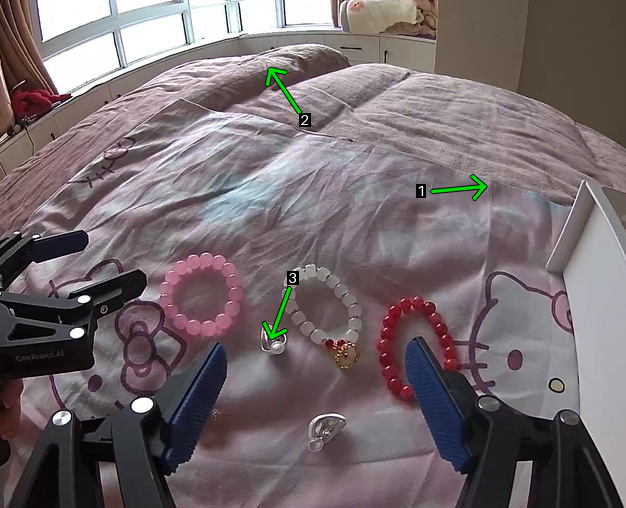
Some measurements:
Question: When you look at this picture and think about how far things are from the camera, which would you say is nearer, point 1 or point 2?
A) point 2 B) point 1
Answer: B)

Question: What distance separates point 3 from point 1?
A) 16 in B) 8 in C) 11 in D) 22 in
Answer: C)

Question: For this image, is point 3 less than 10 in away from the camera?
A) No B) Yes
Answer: B)

